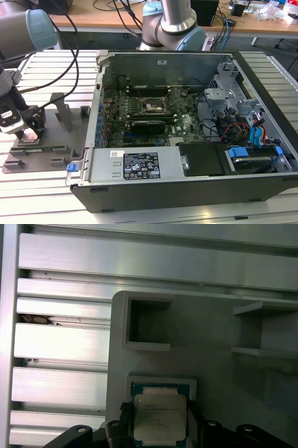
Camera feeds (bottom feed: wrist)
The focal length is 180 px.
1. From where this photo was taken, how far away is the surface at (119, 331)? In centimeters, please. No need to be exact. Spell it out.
Sixteen centimetres
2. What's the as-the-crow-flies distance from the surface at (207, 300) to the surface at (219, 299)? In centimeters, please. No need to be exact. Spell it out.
One centimetre
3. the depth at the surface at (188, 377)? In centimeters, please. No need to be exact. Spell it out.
Sixteen centimetres
